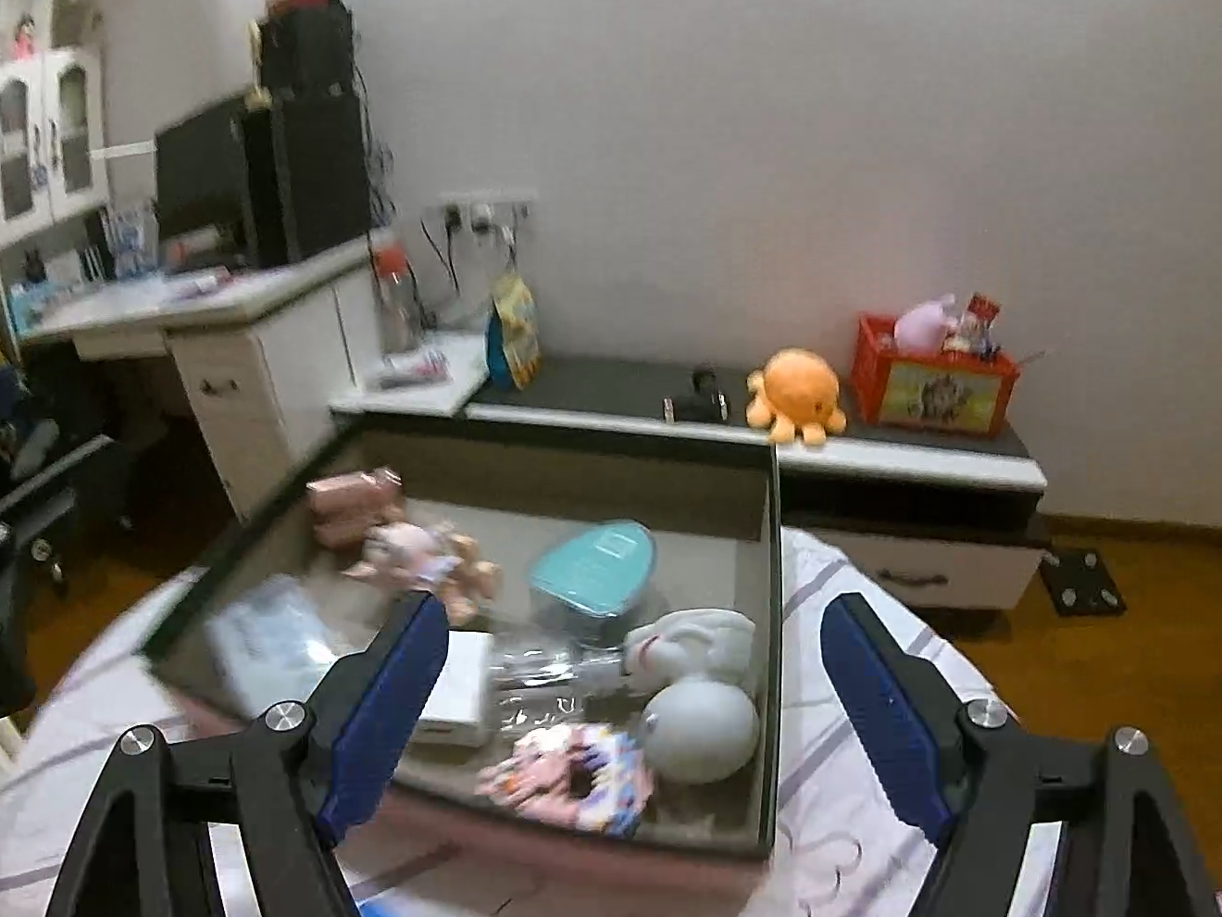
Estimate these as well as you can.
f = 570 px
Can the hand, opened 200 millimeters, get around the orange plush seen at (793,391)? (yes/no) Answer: yes
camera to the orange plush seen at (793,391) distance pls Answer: Roughly 96.8 centimeters from the viewpoint.
